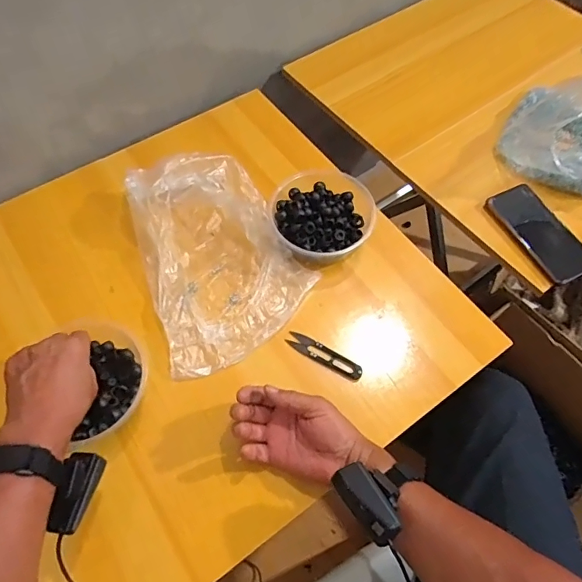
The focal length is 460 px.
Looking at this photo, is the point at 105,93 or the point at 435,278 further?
the point at 105,93

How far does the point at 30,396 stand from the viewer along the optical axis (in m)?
0.430

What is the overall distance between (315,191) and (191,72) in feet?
1.051

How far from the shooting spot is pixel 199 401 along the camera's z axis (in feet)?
1.798

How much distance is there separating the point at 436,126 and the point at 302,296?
589 mm

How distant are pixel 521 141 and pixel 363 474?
1.930 feet

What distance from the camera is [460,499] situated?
1.834ft

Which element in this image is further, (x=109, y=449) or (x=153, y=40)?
(x=153, y=40)

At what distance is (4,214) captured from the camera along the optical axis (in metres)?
0.679

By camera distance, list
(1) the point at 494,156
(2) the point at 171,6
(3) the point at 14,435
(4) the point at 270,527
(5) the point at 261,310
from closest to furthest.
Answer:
(3) the point at 14,435, (4) the point at 270,527, (5) the point at 261,310, (2) the point at 171,6, (1) the point at 494,156

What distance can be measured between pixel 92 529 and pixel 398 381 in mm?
378

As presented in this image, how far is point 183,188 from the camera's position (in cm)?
64.2

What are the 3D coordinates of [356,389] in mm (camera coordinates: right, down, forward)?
(80, 120, 552)

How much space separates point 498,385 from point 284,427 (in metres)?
0.298

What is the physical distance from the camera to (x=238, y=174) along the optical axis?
678 mm

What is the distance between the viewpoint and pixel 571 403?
90.8cm

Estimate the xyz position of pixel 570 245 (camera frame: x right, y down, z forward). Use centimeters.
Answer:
(40.2, -6.5, 65.4)

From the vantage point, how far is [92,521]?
48.3cm

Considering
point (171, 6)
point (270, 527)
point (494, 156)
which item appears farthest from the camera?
point (494, 156)

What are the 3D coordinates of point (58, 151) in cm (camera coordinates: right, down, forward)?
(-35.8, -21.3, 69.9)

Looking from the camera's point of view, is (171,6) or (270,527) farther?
(171,6)

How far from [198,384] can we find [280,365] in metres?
0.103

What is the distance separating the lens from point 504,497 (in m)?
0.523
